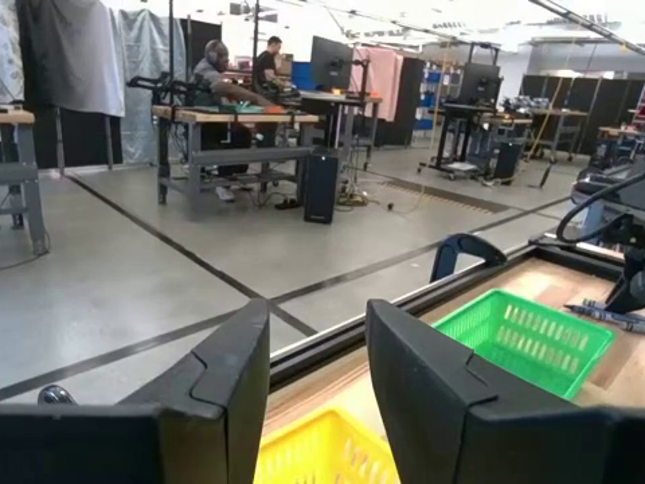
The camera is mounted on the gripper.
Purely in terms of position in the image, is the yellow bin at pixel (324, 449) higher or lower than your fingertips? lower
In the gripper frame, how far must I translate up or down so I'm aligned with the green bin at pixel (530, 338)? down by 0.181 meters
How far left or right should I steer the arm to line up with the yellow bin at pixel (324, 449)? right by 0.014 meters
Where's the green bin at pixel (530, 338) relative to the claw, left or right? right
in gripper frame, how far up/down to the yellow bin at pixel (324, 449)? down by 0.150 meters
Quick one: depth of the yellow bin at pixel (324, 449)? around 0.262 meters
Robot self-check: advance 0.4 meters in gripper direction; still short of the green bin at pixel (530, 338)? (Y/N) N
